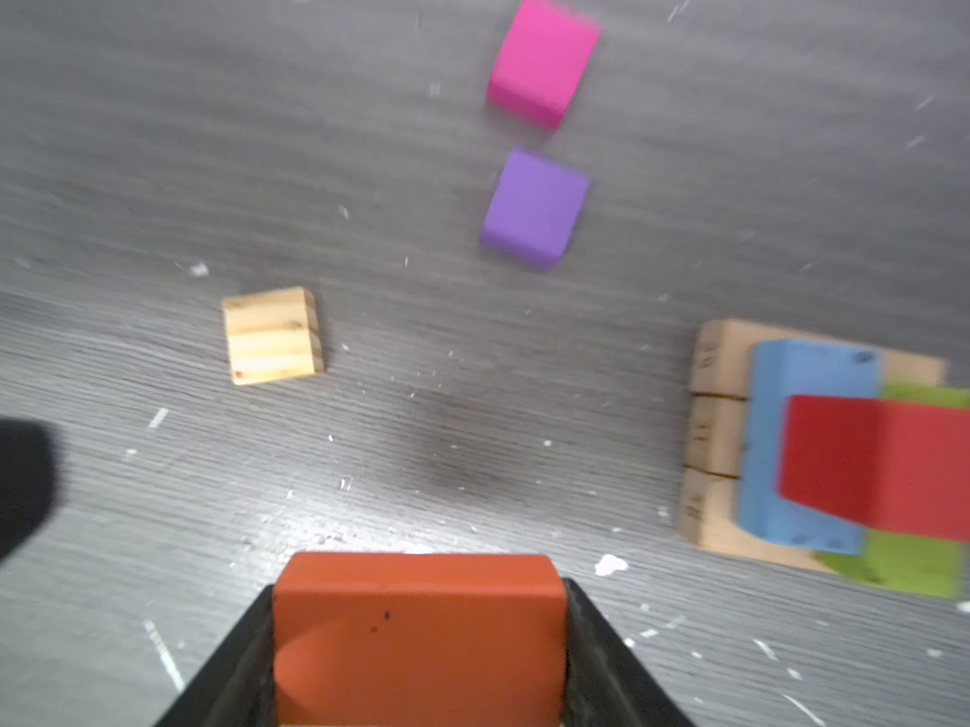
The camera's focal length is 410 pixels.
* **the tan cube at (x=270, y=322)–the magenta block at (x=553, y=39) distance:** 14 cm
* **the orange block at (x=411, y=640)–the purple block at (x=541, y=192) distance:** 13 cm
* **nearest to cam (the orange block at (x=411, y=640)|the tan cube at (x=270, y=322)):** The orange block
* **true width of the tan cube at (x=270, y=322):** 3 cm
* **the magenta block at (x=553, y=39) depth:** 14 cm
* **the purple block at (x=541, y=192) distance to camera:** 14 cm
